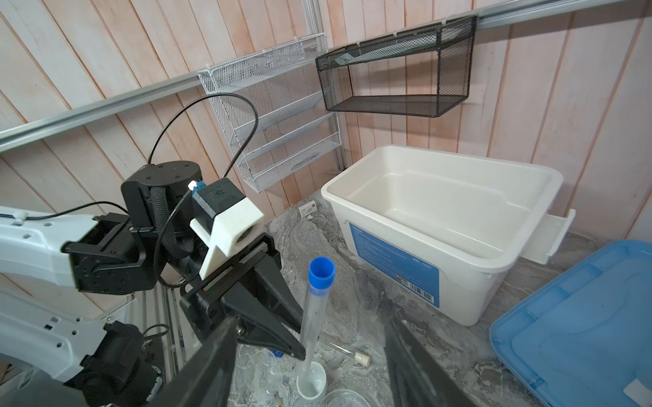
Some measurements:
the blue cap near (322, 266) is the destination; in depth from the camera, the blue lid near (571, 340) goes closer
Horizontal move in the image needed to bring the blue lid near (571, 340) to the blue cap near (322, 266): left.
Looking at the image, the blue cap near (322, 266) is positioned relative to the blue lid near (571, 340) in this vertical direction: up.
